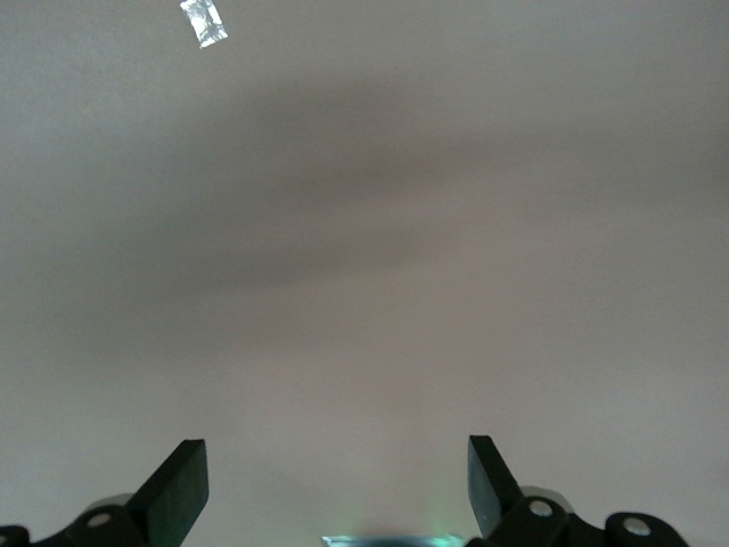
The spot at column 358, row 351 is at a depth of 44 centimetres.
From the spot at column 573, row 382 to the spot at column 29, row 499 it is 76 centimetres.
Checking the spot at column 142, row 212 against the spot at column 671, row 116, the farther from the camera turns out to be the spot at column 142, row 212.
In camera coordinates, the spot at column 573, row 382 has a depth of 43 centimetres.
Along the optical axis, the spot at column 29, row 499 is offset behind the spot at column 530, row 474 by 13 centimetres.
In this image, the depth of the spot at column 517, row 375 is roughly 44 centimetres.
